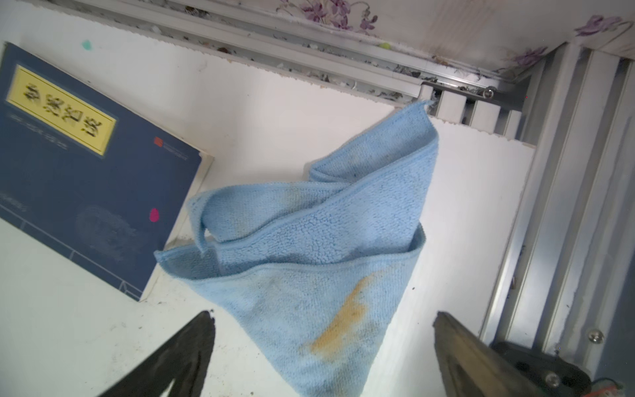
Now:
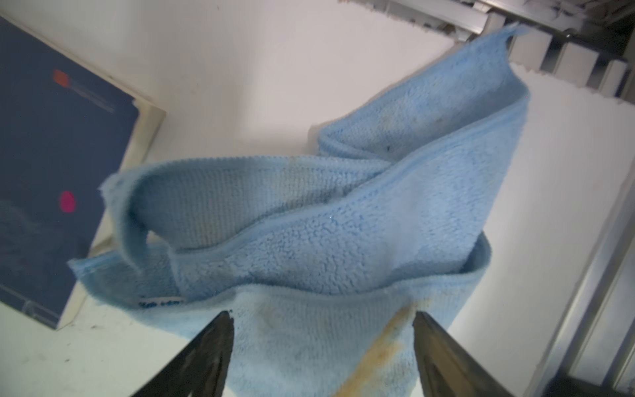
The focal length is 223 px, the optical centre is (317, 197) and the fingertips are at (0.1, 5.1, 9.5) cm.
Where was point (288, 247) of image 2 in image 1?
[290, 236]
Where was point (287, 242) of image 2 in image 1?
[289, 233]
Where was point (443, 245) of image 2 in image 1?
[391, 236]
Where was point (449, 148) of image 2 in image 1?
[387, 174]
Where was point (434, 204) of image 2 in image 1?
[382, 209]
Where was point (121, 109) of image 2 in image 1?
[191, 157]
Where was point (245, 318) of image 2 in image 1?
[263, 288]
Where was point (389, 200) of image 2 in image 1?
[348, 205]
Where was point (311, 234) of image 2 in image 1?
[302, 226]
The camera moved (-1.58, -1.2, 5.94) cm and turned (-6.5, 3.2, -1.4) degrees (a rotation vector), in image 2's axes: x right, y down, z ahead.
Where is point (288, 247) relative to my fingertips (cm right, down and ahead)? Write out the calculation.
Match in image 1: (290, 236)
Lens distortion: small
Corrected for the turn = (290, 236) rotated by (6.5, -3.2, 1.4) degrees = (277, 210)
Parallax in y = 210 - 247 = -37 px
Pixels from centre = 210 - 197 = 13 px
Depth = (focal length × move down - pixels from centre × move ahead) / parallax = (223 × (-1.2) - 13 × 5.94) / (-37) = (-267.6 - 77.22) / (-37) = -344.82 / (-37) = 9.3 cm
Right of the camera ≈ -1.2 cm
Down from the camera ≈ 1.9 cm
From the fingertips = (right, down, depth) - fingertips = (-1.2, 1.9, 9.3) - (0.1, 5.1, 9.5) = (-1.3, -3.2, -0.2) cm
Is that point where the fingertips would close? no
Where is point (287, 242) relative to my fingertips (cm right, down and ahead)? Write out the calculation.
Match in image 1: (289, 233)
Lens distortion: small
Corrected for the turn = (289, 233) rotated by (6.5, -3.2, 1.4) degrees = (276, 207)
Parallax in y = 207 - 242 = -35 px
Pixels from centre = 207 - 197 = 10 px
Depth = (focal length × move down - pixels from centre × move ahead) / parallax = (223 × (-1.2) - 10 × 5.94) / (-35) = (-267.6 - 59.4) / (-35) = -327 / (-35) = 9.3 cm
Right of the camera = (x - centre x) × depth / focal length = (287 - 317) × 9.3 / 223 = -1.3 cm
Down from the camera = (y - centre y) × depth / focal length = (242 - 197) × 9.3 / 223 = 1.9 cm
From the fingertips = (right, down, depth) - fingertips = (-1.3, 1.9, 9.3) - (0.1, 5.1, 9.5) = (-1.4, -3.2, -0.2) cm
Is that point where the fingertips would close? no
